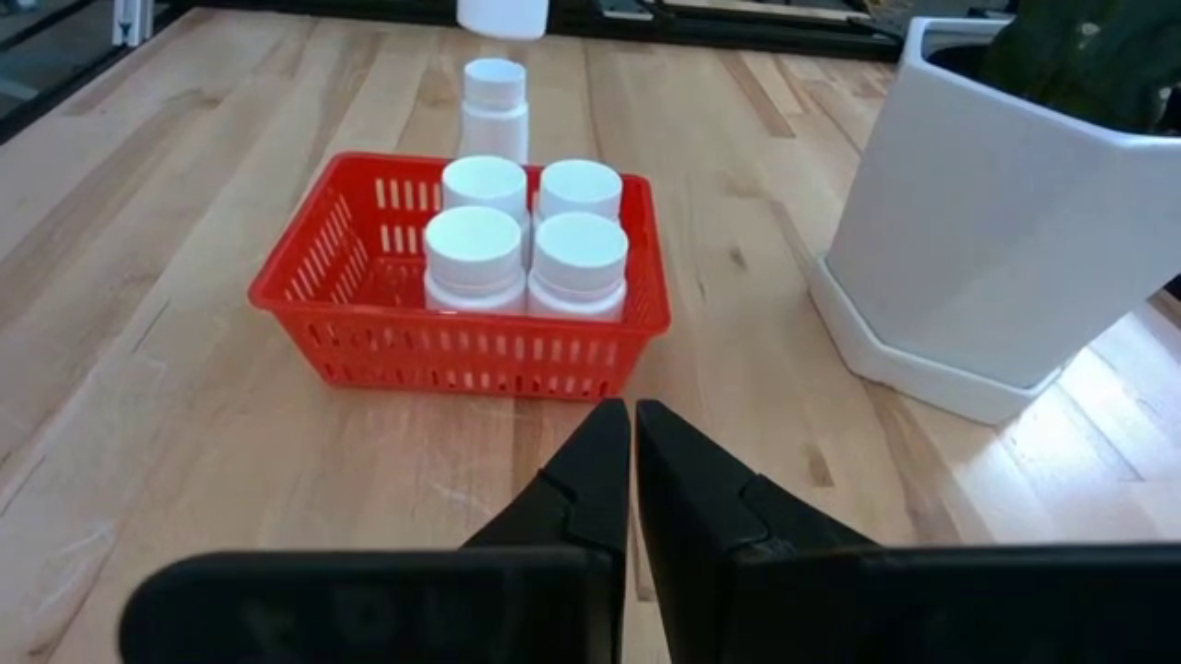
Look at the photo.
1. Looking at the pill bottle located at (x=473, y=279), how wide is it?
about 3.4 cm
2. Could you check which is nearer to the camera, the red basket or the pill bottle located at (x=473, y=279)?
the pill bottle
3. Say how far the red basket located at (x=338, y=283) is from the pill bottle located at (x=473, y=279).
about 9.0 cm
